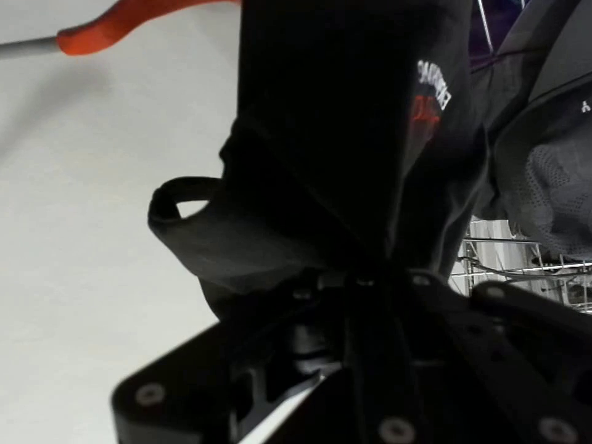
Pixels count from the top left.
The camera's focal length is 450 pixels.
In this photo, does the black cap at (347, 142) lie less than 7 cm from the point the shot was taken from?
=> no
Does point (416, 380) appear deeper in the image than point (536, 330)?
=> no
Which is closer to the camera if you compare point (42, 23) and point (185, 140)?
=> point (42, 23)
What's the straight distance from point (416, 380) over to point (185, 140)? Roughly is fine.
=> about 72 cm
Taking 30 cm as the threshold, is point (287, 118) beyond it from the camera?
=> no
Point (386, 223) is how far from the camera? Roughly is fine.
=> about 14 cm
camera to point (22, 396) distance pls
Roughly is fine.
=> about 50 cm
Find the distance between the black cap at (347, 142) and point (22, 396). Roughly is fine.
=> about 52 cm
